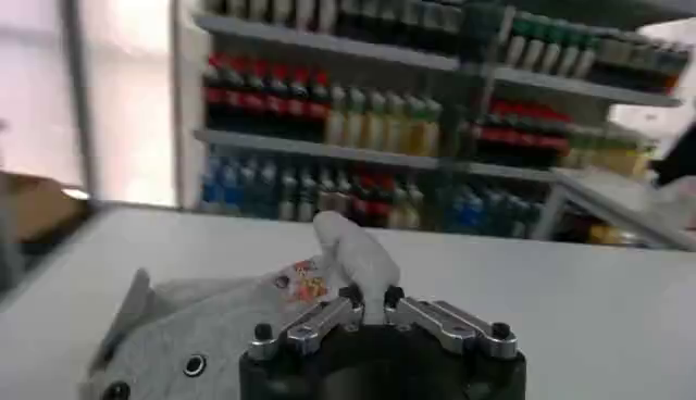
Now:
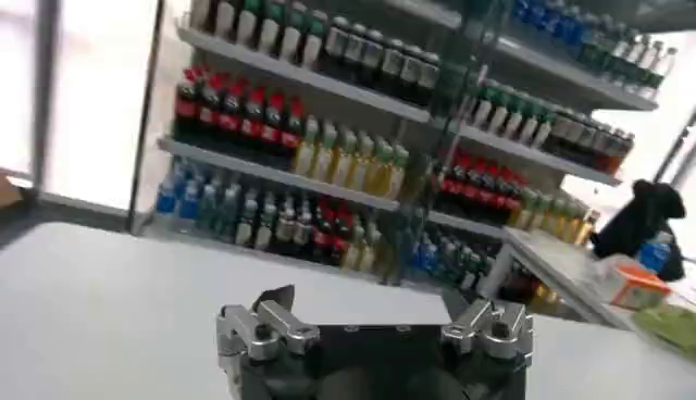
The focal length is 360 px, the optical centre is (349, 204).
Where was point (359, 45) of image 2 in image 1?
[375, 0]
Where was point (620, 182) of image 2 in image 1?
[678, 101]
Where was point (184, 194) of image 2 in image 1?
[224, 181]
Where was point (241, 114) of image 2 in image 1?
[267, 93]
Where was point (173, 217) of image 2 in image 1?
[219, 206]
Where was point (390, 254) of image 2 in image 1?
[435, 213]
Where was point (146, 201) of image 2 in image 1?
[191, 194]
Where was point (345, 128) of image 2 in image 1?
[372, 90]
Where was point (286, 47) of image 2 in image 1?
[300, 14]
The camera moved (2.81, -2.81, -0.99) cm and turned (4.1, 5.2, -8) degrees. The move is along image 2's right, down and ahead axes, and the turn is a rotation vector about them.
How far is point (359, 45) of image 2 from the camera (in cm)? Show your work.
Same point in image 1: (375, 0)
Lens distortion: small
Corrected for the turn = (375, 0) rotated by (-4.1, -5.2, 8) degrees = (367, 37)
Shift in x = 367 - 359 = 8 px, too small to triangulate
Depth ≈ 123.6 cm
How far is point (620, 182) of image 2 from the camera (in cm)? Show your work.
Same point in image 1: (678, 101)
Lens distortion: small
Corrected for the turn = (678, 101) rotated by (-4.1, -5.2, 8) degrees = (627, 175)
Shift in x = 627 - 620 = 7 px, too small to triangulate
Depth ≈ 155.4 cm
